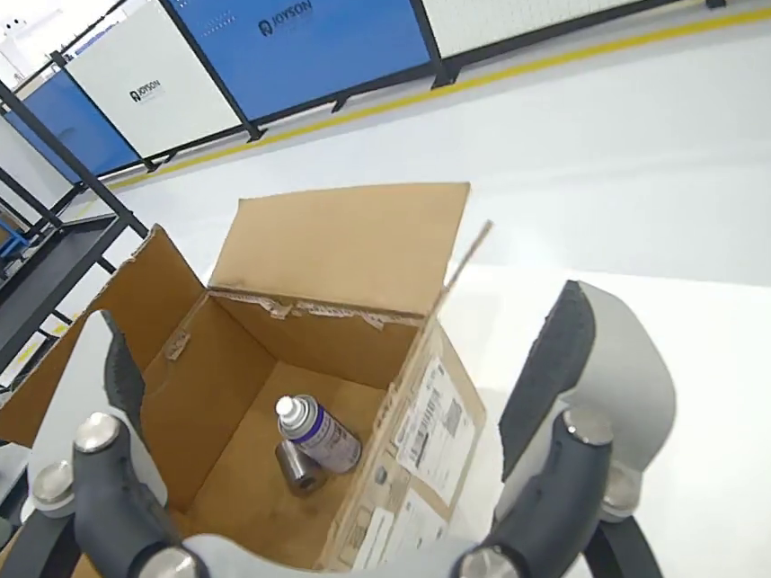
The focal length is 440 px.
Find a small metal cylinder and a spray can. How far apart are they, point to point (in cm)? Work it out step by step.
Small metal cylinder: pixel (301, 469), depth: about 44.8 cm
Spray can: pixel (305, 423), depth: about 40.2 cm
Offset in the image plane: about 6.3 cm
Depth offset = 44.8 - 40.2 = 4.6 cm
Total distance = sqrt(offset in the image plane^2 + depth offset^2) = sqrt(6.3^2 + 4.6^2) = 7.8 cm
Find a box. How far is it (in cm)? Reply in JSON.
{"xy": [324, 295], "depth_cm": 40.9}
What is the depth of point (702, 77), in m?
1.47
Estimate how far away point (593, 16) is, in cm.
184.6
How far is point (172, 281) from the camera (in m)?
0.47
